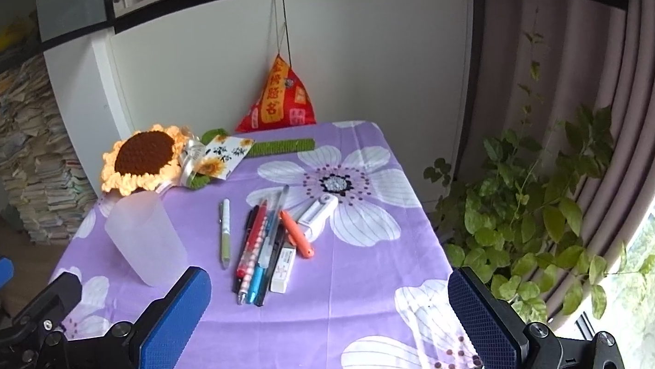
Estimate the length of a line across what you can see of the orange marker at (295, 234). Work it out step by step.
Real size ≈ 6.9 cm
Edge pixels: (281, 210), (310, 258)
Apparent size = √((310 - 281)² + (258 - 210)²) = 56 px
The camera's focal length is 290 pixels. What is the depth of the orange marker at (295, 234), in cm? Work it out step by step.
Depth = focal length · real size / apparent size = 290 · 6.9 / 56 = 35.7 cm
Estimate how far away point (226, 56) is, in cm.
67.2
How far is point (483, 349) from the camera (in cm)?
7.3
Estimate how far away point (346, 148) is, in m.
0.512
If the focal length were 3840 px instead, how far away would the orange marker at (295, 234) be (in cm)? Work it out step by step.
Depth = focal length · real size / apparent size = 3840 · 6.9 / 56 = 473.1 cm
